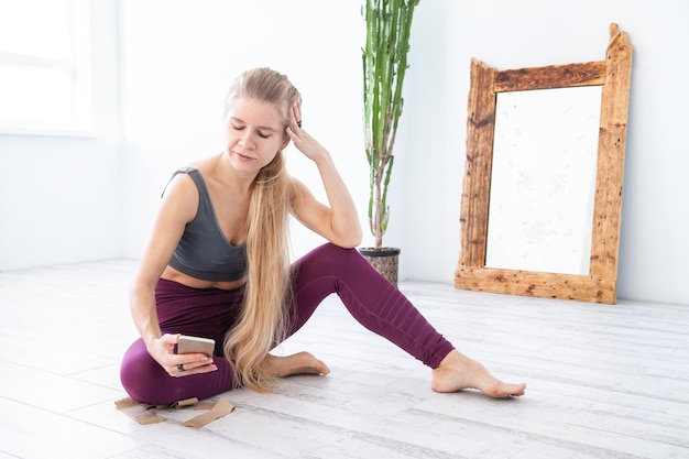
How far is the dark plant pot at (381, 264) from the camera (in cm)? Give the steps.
Edges: (359, 250), (400, 250)
Real span ≈ 20.6 cm
Span in pixels = 400 - 359 = 41 px
Focal length ≈ 710 px
Distance from the camera = focal length * real span / span in pixels = 710 * 20.6 / 41 = 356.7 cm
